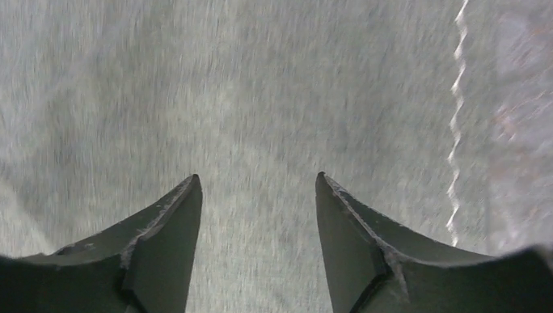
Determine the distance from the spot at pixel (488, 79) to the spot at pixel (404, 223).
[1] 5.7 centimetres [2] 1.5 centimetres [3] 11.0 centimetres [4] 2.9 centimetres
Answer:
3
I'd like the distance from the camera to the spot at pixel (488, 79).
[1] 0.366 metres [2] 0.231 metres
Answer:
2
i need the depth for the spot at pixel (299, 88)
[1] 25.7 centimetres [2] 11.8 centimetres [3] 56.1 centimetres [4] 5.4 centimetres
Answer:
1
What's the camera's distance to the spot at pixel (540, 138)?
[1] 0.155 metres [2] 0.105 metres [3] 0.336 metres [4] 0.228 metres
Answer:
4
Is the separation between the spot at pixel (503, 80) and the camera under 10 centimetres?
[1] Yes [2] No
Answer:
2
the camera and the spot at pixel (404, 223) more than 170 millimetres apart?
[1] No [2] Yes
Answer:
2
